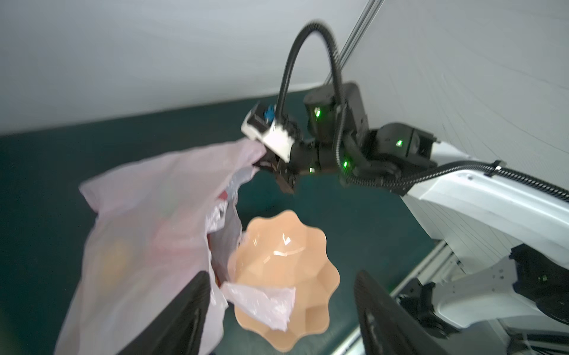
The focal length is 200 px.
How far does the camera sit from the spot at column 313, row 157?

Its depth is about 12.5 inches.

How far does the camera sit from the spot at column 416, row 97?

Its depth is about 24.7 inches.

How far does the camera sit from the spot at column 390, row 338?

Its depth is about 2.6 inches.

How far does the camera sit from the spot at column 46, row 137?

Its depth is about 18.1 inches.

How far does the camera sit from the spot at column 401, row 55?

Its depth is about 25.1 inches.

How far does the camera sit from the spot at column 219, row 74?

Its depth is about 23.2 inches.

